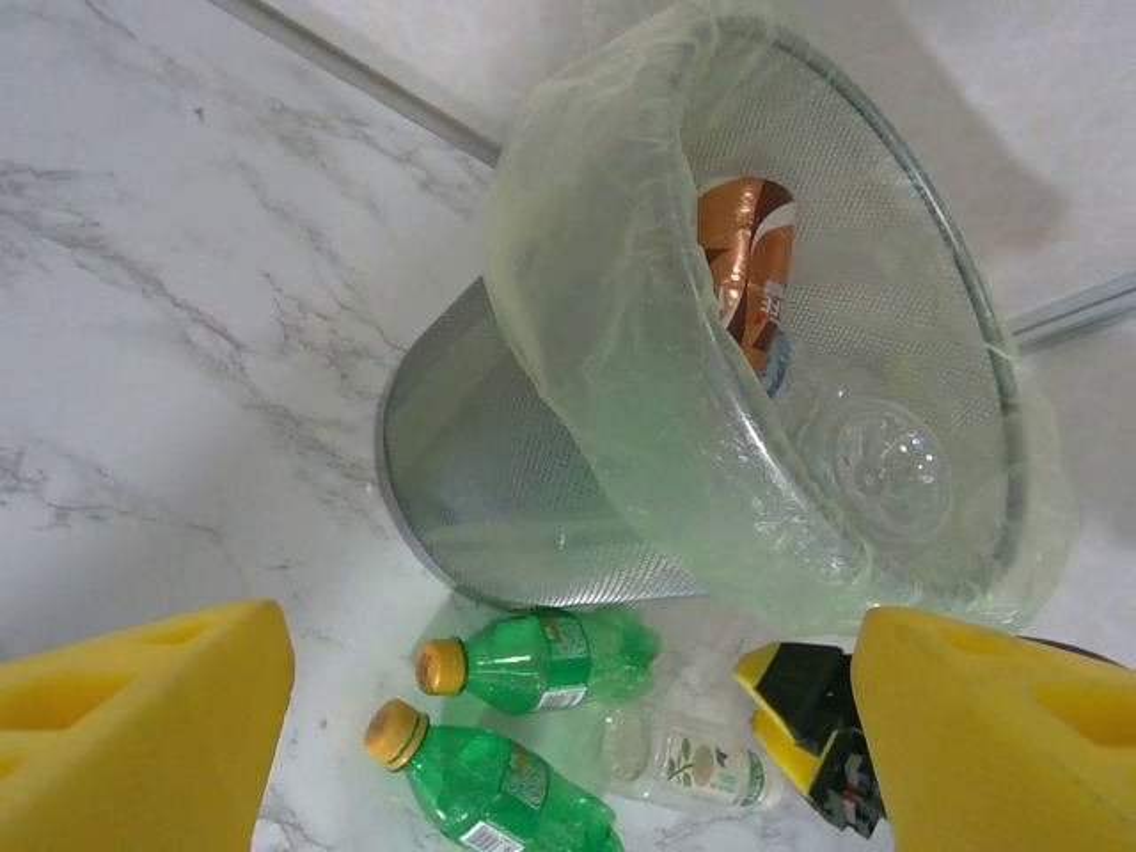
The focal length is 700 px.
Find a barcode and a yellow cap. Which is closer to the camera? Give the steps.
Barcode: pixel (558, 700), depth ~ 40.6 cm
Yellow cap: pixel (396, 732), depth ~ 35.1 cm
Depths: 35.1 < 40.6
Answer: yellow cap
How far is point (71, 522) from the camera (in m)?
0.330
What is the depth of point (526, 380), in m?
0.297
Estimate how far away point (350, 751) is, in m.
0.375
